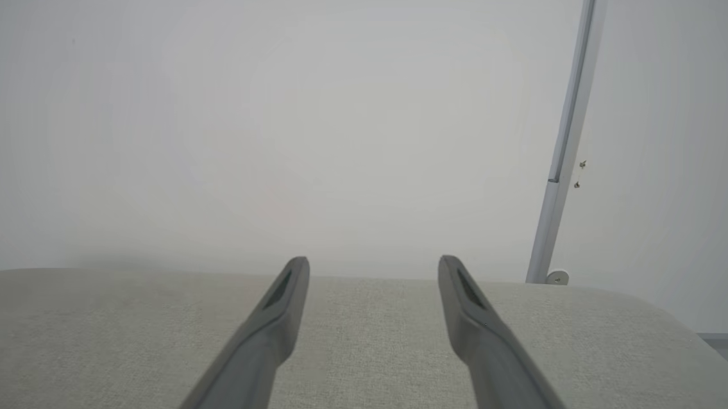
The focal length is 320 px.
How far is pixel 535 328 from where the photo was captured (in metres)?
0.344

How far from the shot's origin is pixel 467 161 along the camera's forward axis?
1.757ft

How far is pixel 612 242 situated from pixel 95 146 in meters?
0.989

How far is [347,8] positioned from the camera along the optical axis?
466 millimetres

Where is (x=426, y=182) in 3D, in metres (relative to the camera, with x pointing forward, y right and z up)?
(0.552, 0.108, 0.038)

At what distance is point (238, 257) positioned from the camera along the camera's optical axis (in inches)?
24.74

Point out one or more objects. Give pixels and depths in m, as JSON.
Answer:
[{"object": "thin grey pole", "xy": [566, 140], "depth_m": 0.544}]

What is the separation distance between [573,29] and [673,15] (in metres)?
0.178

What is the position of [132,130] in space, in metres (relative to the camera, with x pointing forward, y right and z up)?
(0.550, -0.402, 0.129)

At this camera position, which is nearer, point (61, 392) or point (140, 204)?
point (61, 392)

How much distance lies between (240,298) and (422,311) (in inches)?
8.80

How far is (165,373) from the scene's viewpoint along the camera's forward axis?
286 millimetres

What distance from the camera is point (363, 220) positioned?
1.915 feet

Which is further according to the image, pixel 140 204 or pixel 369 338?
pixel 140 204

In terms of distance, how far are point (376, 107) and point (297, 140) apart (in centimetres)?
14.3

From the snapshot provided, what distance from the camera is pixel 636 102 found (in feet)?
1.711

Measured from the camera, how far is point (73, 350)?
318 mm

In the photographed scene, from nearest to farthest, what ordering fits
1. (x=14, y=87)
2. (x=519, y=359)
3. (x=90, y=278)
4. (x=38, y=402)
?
(x=519, y=359)
(x=38, y=402)
(x=90, y=278)
(x=14, y=87)
